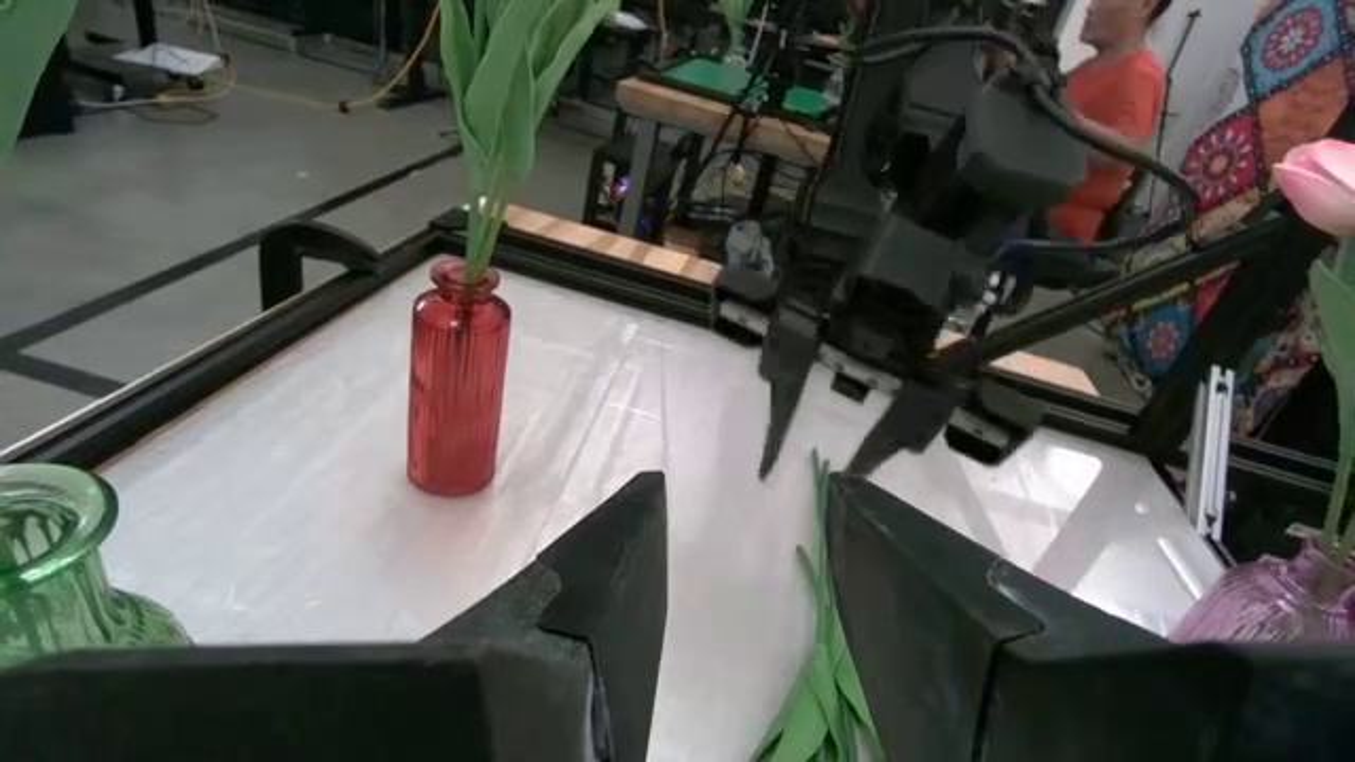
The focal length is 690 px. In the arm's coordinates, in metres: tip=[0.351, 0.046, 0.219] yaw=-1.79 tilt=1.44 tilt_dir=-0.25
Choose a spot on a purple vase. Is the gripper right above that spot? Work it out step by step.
Purple vase: pixel (1281, 602)
Where the gripper would land: below the picture
Gap right in the picture: about 0.320 m
Gap up in the picture: about 0.161 m
Picture right, in the arm's axes = (cos(yaw), sin(yaw)) = (cos(-1.79), sin(-1.79)) = (-0.217, -0.976)
Picture up, in the arm's axes = (-sin(yaw), cos(yaw)) = (0.976, -0.217)
Move = gap right * picture right + gap up * picture up = 0.320 * (-0.217, -0.976) + 0.161 * (0.976, -0.217) = (0.088, -0.347) m
New position = tip + move = (0.351, 0.046) + (0.088, -0.347) = (0.439, -0.301) m
Distance to move = sqrt(0.088^2 + (-0.347)^2) = 0.358 m
Lined up (within 0.02 m)? 0.358 >= 0.02, so no
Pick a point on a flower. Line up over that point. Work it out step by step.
Flower: pixel (1315, 172)
Where the gripper would land: below the picture
Gap right in the picture: about 0.272 m
Gap up in the picture: about 0.239 m
Picture right, in the arm's axes = (cos(yaw), sin(yaw)) = (cos(-1.79), sin(-1.79)) = (-0.217, -0.976)
Picture up, in the arm's axes = (-sin(yaw), cos(yaw)) = (0.976, -0.217)
Move = gap right * picture right + gap up * picture up = 0.272 * (-0.217, -0.976) + 0.239 * (0.976, -0.217) = (0.174, -0.317) m
New position = tip + move = (0.351, 0.046) + (0.174, -0.317) = (0.525, -0.271) m
Distance to move = sqrt(0.174^2 + (-0.317)^2) = 0.362 m
Lined up before moving (within 0.02 m)? 0.362 >= 0.02, so no
